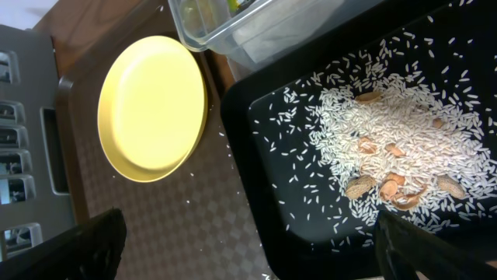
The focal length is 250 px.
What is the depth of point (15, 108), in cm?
38.2
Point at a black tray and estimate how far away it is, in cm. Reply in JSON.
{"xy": [303, 259], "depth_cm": 23.8}
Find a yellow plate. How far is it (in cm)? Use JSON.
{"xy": [152, 104], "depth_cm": 33.2}
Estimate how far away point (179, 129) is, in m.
0.31
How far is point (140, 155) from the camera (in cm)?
33.7
